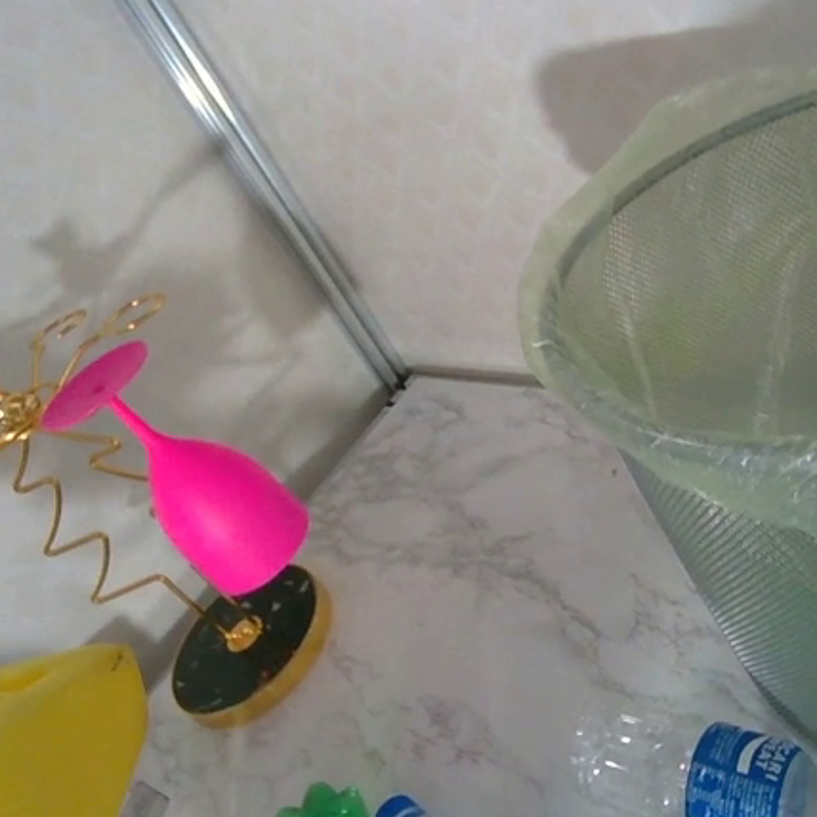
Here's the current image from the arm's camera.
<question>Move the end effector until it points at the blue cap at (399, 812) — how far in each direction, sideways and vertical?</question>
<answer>Left by 70 millimeters, down by 357 millimeters</answer>
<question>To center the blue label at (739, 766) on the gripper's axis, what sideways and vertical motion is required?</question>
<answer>Right by 113 millimeters, down by 249 millimeters</answer>
